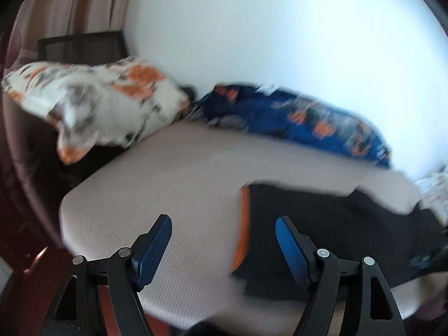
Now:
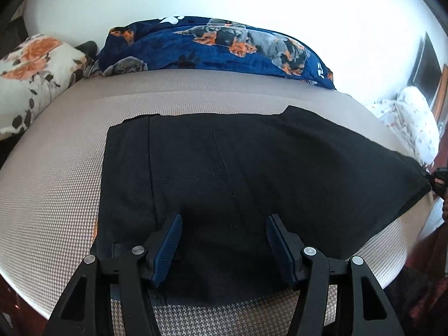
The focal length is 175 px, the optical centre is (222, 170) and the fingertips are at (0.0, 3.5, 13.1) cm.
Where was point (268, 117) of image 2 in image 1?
[341, 198]
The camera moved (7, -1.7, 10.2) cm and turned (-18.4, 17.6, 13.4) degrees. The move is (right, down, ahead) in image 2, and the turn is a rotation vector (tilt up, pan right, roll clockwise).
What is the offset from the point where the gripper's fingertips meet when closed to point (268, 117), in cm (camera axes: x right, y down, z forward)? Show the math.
Match in image 1: (341, 198)
Lens distortion: too large to triangulate
Estimated depth ~ 24.8 cm
Right of the camera ~ 7.0 cm
Down from the camera ~ -8.0 cm
From the fingertips = (right, down, depth) - fingertips = (7.0, -8.0, 24.8) - (0.0, 3.5, 13.1) = (7.0, -11.5, 11.7) cm
Between the fingers? no
